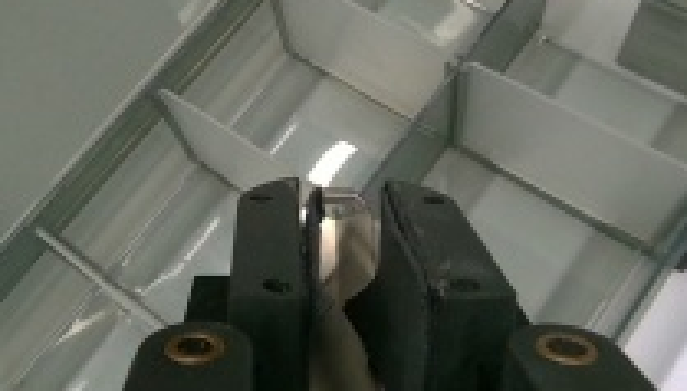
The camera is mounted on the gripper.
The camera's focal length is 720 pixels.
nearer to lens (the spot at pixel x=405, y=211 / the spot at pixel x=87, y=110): the spot at pixel x=405, y=211
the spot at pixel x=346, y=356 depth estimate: 0.095 m
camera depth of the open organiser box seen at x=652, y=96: 0.219 m
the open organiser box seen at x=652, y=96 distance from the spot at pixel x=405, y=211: 0.150 m
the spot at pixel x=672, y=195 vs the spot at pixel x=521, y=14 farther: the spot at pixel x=521, y=14
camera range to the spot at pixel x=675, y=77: 0.210 m
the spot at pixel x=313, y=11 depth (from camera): 0.205 m
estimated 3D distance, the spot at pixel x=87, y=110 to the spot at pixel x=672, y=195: 0.173 m
